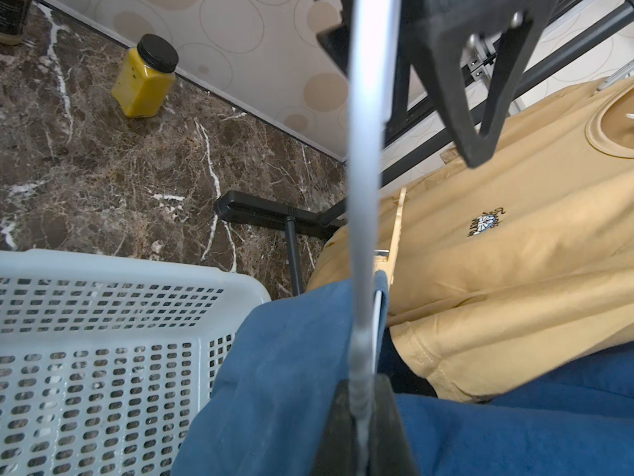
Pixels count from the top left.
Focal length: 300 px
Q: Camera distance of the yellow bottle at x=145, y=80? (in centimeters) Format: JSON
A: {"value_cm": 37.4}
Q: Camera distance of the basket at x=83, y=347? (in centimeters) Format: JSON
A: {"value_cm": 28.8}
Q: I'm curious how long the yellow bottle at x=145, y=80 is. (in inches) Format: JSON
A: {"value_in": 4.4}
